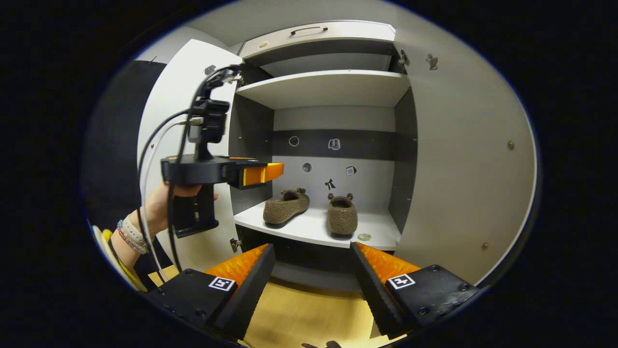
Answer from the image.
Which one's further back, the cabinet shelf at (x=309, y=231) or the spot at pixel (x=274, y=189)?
It would be the spot at pixel (x=274, y=189).
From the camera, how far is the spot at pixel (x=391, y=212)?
The camera is 468 millimeters from the spot at pixel (x=391, y=212).
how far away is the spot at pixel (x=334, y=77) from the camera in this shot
Approximately 316 millimeters.
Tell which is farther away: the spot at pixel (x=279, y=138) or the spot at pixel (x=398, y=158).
That would be the spot at pixel (x=279, y=138).
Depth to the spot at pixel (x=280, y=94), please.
The spot at pixel (x=280, y=94) sits about 440 millimeters away.
